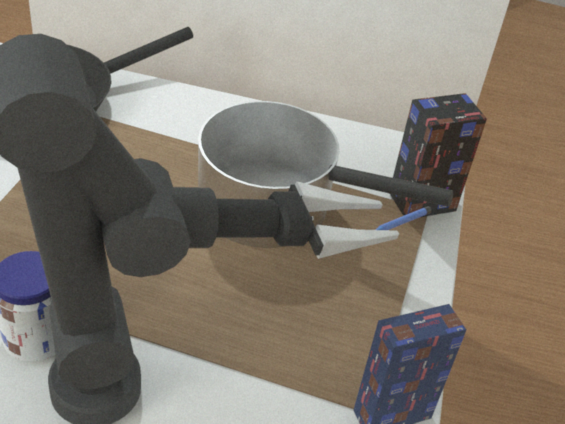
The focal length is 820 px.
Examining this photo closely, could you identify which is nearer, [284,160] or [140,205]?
[140,205]

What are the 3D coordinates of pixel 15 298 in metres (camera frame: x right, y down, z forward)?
(-0.295, 0.096, 0.904)

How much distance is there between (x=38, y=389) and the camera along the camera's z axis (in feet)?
3.132

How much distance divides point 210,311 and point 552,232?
1420 millimetres

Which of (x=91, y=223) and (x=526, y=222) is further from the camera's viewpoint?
(x=526, y=222)

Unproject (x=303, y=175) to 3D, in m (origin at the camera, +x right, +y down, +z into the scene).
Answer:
(0.033, -0.057, 1.280)

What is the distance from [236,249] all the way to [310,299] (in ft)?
0.441

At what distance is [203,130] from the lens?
3.809ft

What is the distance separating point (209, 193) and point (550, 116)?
6.793ft

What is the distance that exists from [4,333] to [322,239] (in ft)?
1.312

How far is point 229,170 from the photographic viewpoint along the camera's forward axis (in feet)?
4.169

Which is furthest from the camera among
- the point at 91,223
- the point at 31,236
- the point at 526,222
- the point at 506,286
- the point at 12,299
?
the point at 526,222

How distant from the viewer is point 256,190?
1.084 meters

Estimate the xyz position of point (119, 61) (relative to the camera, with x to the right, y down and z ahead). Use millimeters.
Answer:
(-277, -256, 1387)

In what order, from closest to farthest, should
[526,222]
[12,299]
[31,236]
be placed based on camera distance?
1. [12,299]
2. [31,236]
3. [526,222]

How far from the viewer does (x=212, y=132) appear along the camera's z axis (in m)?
1.204

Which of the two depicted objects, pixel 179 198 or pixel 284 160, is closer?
pixel 179 198

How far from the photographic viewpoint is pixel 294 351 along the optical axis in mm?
1029

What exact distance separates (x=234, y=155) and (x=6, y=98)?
2.173 feet

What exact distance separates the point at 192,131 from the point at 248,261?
308 mm

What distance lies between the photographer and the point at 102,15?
63.39 inches

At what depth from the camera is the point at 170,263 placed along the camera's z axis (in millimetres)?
797

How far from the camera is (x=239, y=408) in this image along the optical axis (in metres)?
0.963
